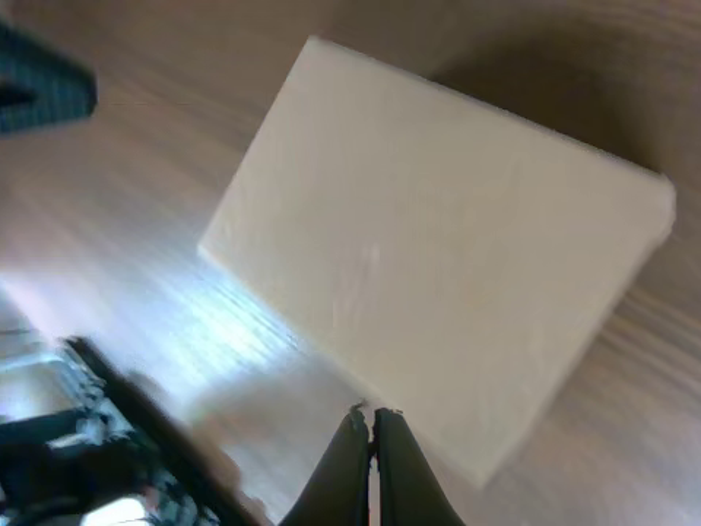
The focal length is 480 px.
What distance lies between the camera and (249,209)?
0.271 meters

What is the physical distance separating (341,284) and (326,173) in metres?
0.060

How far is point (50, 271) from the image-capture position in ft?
2.172

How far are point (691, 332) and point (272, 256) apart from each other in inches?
9.08

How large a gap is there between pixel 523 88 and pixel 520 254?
0.152 meters

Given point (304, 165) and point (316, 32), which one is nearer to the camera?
point (304, 165)

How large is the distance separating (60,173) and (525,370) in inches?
25.82

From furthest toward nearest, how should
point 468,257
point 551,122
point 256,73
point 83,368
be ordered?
point 83,368
point 256,73
point 551,122
point 468,257

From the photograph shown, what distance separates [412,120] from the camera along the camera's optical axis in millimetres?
225

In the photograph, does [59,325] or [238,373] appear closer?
[238,373]

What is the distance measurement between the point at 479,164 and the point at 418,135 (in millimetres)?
35

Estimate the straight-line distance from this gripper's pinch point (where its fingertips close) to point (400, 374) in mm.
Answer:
118

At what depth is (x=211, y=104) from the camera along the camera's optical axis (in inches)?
18.21

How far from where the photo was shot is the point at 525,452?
30.1 cm

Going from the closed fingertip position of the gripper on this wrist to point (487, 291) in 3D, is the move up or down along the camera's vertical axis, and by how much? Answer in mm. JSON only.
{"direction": "up", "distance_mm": 22}

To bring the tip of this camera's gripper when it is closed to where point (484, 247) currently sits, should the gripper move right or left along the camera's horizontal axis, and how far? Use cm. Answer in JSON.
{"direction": "right", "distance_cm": 5.2}

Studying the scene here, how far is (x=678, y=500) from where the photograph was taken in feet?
0.829

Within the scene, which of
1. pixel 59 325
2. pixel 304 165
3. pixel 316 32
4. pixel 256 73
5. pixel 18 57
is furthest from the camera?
pixel 59 325

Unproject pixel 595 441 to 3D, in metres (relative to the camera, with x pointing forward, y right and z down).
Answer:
(0.276, 0.147, 0.108)

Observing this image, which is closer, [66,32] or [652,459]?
[652,459]

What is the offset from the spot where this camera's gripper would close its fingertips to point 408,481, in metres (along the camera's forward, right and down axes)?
(-0.030, 0.003, -0.004)

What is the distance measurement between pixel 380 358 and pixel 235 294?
0.869 feet

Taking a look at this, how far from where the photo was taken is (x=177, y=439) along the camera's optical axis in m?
0.512

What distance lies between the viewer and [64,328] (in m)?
0.644

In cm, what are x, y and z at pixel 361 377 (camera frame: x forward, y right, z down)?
(21.9, 0.5, 5.3)

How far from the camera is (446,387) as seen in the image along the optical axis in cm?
20.0

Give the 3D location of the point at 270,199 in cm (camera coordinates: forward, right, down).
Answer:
(26.5, -4.4, -3.5)
